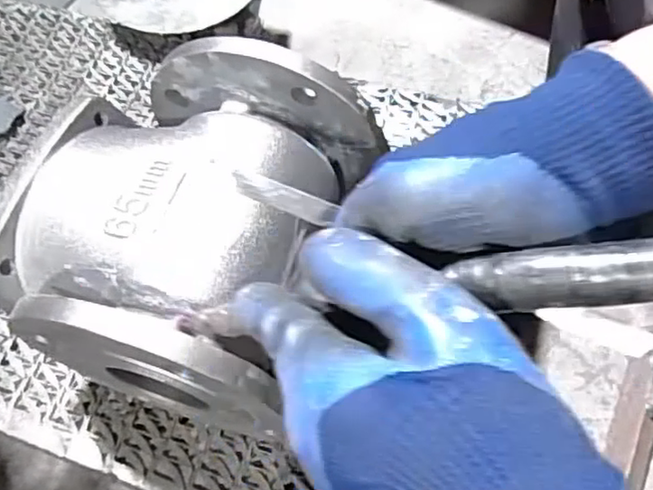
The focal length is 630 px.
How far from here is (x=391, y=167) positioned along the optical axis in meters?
0.235

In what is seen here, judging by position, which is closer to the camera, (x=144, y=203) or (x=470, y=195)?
(x=470, y=195)

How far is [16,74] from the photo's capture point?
62.9 cm

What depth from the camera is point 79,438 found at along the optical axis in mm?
463

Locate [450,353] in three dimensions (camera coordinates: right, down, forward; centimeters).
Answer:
(3.7, 3.2, 18.7)

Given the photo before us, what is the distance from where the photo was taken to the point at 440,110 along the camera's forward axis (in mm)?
567

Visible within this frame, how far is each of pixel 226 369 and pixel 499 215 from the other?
0.156m

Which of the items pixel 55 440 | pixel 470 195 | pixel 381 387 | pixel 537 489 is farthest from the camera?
pixel 55 440

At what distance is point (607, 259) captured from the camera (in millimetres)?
206

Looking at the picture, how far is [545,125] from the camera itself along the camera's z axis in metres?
0.216

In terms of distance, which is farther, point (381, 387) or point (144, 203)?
point (144, 203)

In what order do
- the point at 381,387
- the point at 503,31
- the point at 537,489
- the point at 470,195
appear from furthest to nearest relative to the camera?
the point at 503,31, the point at 470,195, the point at 381,387, the point at 537,489

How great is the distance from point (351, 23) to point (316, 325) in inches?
29.87

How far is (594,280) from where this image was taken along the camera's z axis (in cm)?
20.7

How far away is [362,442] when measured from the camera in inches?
7.86

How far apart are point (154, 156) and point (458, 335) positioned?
0.259 m

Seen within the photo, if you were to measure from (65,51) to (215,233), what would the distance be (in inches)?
15.48

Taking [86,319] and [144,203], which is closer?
[86,319]

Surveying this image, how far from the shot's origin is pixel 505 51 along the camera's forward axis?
0.880 metres

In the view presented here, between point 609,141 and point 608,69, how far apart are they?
2.5 centimetres

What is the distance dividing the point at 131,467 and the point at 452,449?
0.331 m

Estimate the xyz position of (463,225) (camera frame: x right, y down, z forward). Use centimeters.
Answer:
(4.9, -0.7, 22.2)

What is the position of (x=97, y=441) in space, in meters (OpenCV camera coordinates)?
(-0.161, 0.138, 0.460)
